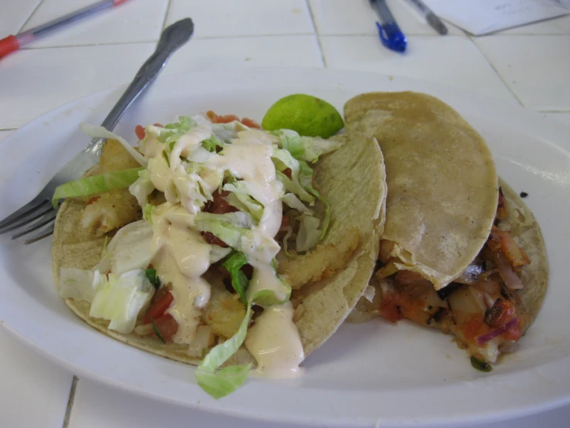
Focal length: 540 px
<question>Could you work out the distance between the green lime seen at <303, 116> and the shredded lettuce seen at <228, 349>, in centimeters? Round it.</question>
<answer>My estimate is 13 centimeters.</answer>
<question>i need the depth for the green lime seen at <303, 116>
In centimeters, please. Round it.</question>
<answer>Approximately 27 centimeters.</answer>
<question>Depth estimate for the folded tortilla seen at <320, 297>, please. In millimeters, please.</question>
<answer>About 205 millimeters from the camera.</answer>
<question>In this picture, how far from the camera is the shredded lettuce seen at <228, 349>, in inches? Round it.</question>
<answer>The camera is 7 inches from the shredded lettuce seen at <228, 349>.</answer>
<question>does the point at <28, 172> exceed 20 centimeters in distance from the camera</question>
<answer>Yes.</answer>
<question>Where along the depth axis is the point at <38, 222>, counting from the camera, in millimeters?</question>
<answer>It's 228 millimeters away.</answer>
